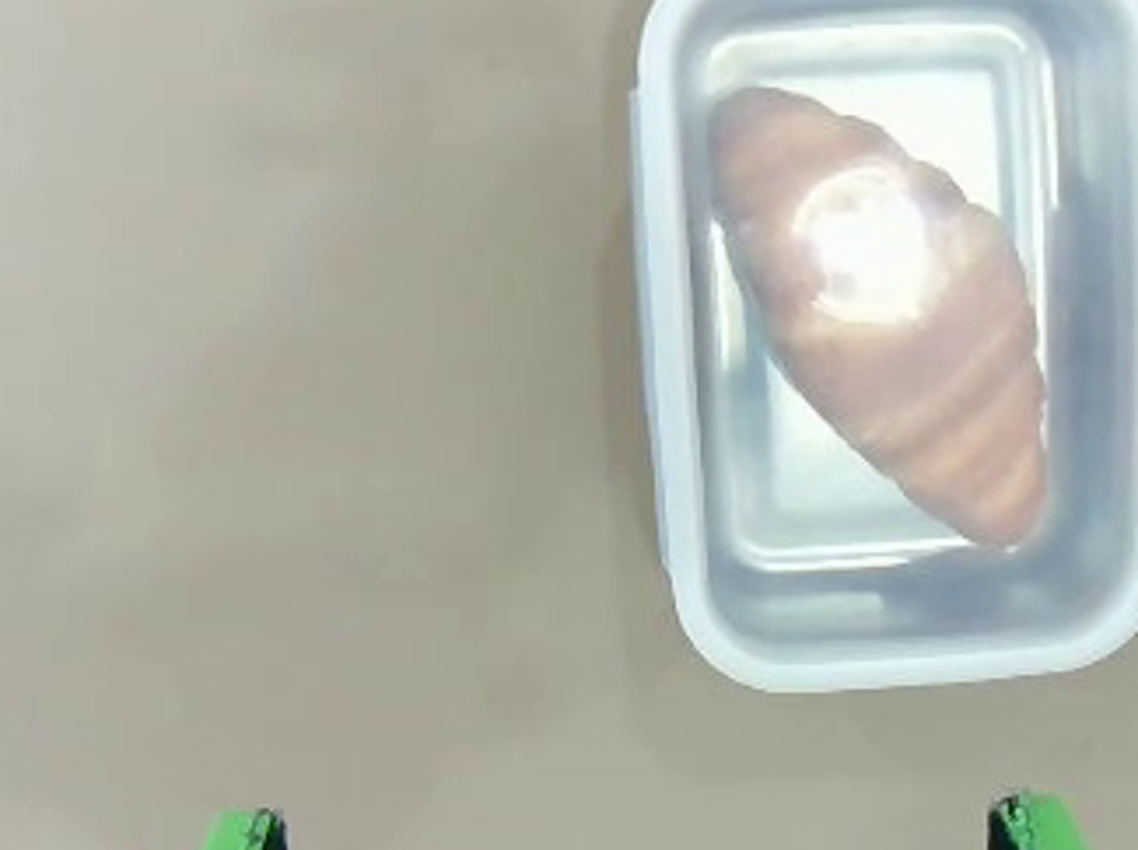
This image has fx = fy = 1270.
Q1. Jaw opening for the bread croissant seen at 884,278?
a: 6.8 centimeters
b: 2.0 centimeters
c: 3.7 centimeters
A1. a: 6.8 centimeters

Q2. What is the maximum extent of the bread croissant seen at 884,278?
a: 3.5 centimeters
b: 6.8 centimeters
c: 1.9 centimeters
d: 12.9 centimeters
A2. d: 12.9 centimeters

Q3. The container seen at 1006,50 — depth?
a: 61.8 centimeters
b: 211.1 centimeters
c: 114.2 centimeters
d: 33.5 centimeters
A3. d: 33.5 centimeters

